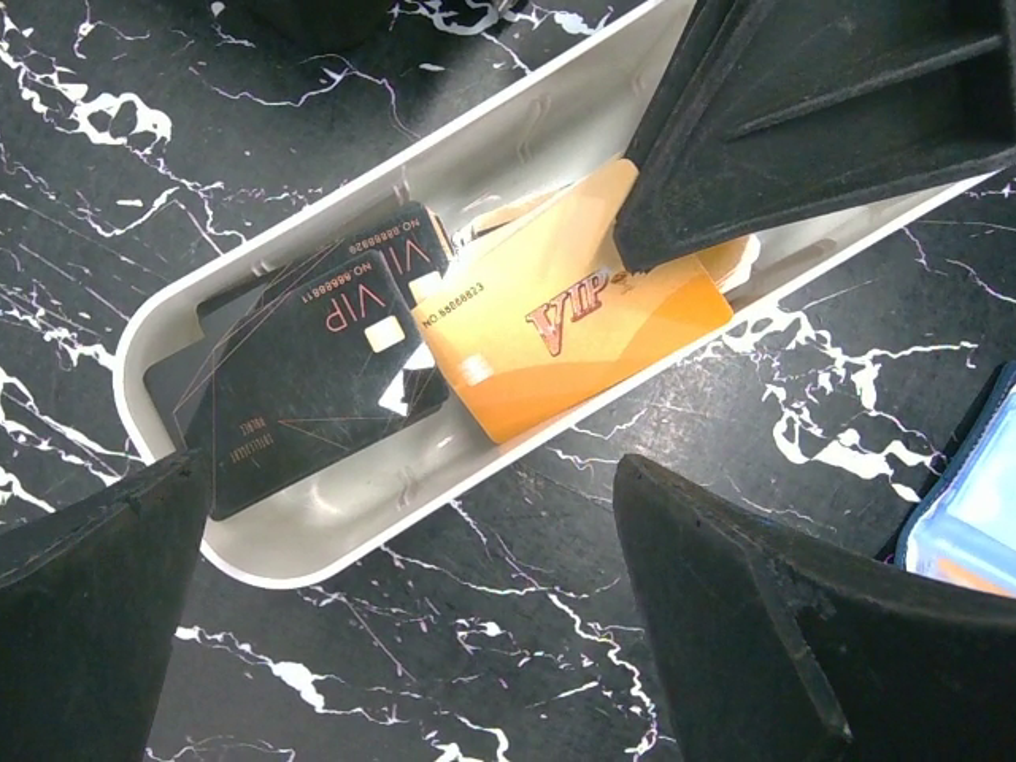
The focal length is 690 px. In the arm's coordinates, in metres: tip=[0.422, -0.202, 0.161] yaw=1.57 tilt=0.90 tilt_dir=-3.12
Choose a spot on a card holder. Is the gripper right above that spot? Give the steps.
Card holder: pixel (1002, 532)
Spot straight below the gripper: (419, 436)
Error right in the picture ≈ 0.236 m
Error up in the picture ≈ -0.039 m
Picture right, in the arm's axes = (cos(yaw), sin(yaw)) = (cos(1.57), sin(1.57)) = (0.001, 1.000)
Picture up, in the arm's axes = (-sin(yaw), cos(yaw)) = (-1.000, 0.001)
Move = error right × picture right + error up × picture up = 0.236 × (0.001, 1.000) + (-0.039) × (-1.000, 0.001) = (0.039, 0.236) m
Target = tip + move = (0.422, -0.202) + (0.039, 0.236) = (0.461, 0.034) m
Distance to move = √(0.039² + 0.236²) = 0.239 m
Lined up (within 0.02 m)? 0.239 ≥ 0.02, so no
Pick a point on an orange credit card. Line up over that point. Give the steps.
Orange credit card: pixel (545, 324)
Spot straight below the gripper: (419, 436)
Error right in the picture ≈ 0.041 m
Error up in the picture ≈ 0.039 m
Picture right, in the arm's axes = (cos(yaw), sin(yaw)) = (cos(1.57), sin(1.57)) = (0.001, 1.000)
Picture up, in the arm's axes = (-sin(yaw), cos(yaw)) = (-1.000, 0.001)
Move = error right × picture right + error up × picture up = 0.041 × (0.001, 1.000) + 0.039 × (-1.000, 0.001) = (-0.039, 0.041) m
Target = tip + move = (0.422, -0.202) + (-0.039, 0.041) = (0.383, -0.161) m
Distance to move = √((-0.039)² + 0.041²) = 0.057 m
Already lined up (within 0.02 m)? 0.057 ≥ 0.02, so no
